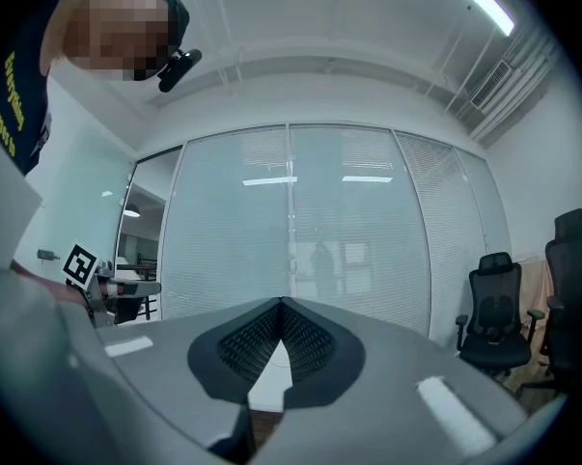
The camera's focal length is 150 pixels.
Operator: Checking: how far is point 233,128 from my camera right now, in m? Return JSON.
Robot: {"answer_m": 1.187}
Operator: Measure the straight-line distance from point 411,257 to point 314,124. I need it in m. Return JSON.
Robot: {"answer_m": 1.404}
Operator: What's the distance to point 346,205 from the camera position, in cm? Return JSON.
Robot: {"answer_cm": 100.9}
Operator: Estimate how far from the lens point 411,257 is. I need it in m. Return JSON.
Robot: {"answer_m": 0.907}
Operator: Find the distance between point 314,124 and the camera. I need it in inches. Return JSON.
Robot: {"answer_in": 46.4}
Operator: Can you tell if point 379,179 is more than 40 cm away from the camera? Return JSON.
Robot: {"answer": true}
